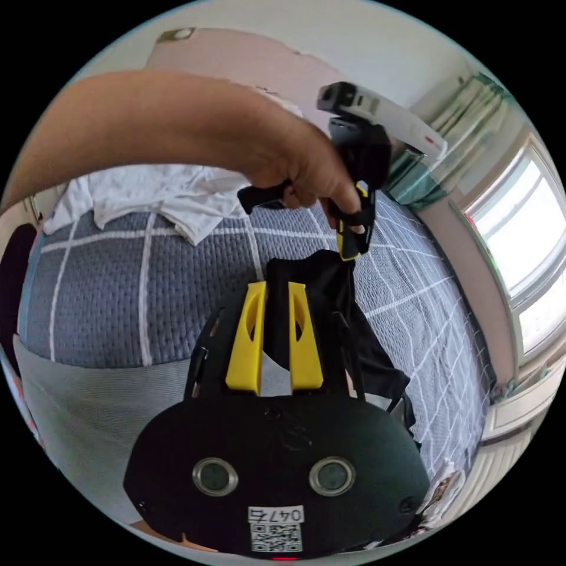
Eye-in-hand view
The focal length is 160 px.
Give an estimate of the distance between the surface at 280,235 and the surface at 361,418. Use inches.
I get 11.2 inches.

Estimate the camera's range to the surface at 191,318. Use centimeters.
Roughly 17.0 centimeters.

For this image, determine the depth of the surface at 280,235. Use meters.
The depth is 0.290 meters.

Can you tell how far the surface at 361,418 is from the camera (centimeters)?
Its depth is about 4.1 centimeters.

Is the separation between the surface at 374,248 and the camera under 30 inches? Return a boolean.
true

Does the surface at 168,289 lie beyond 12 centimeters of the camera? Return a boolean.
true

